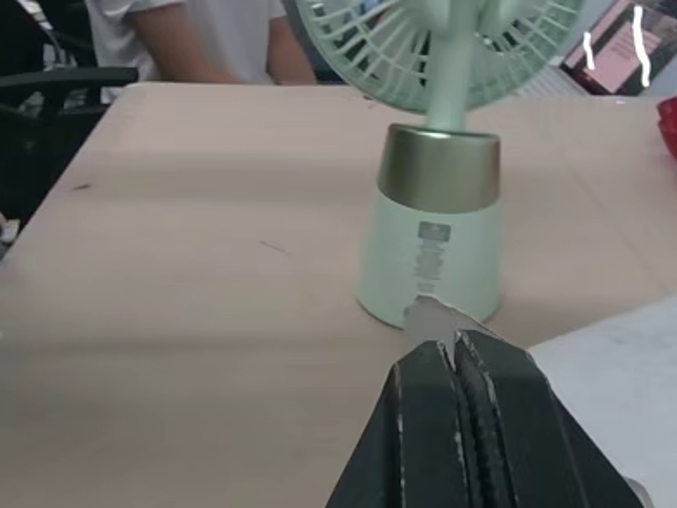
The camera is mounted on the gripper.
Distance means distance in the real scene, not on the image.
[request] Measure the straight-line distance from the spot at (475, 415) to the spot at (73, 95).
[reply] 117.9 centimeters
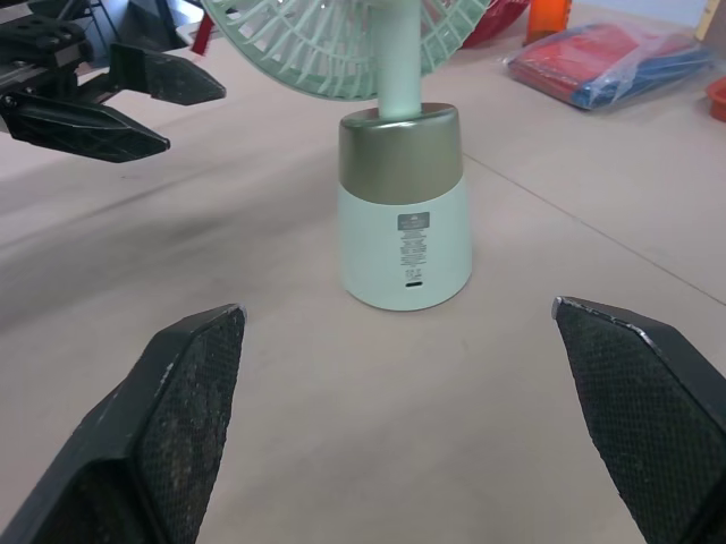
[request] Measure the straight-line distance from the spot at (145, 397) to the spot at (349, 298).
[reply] 19.9 centimeters
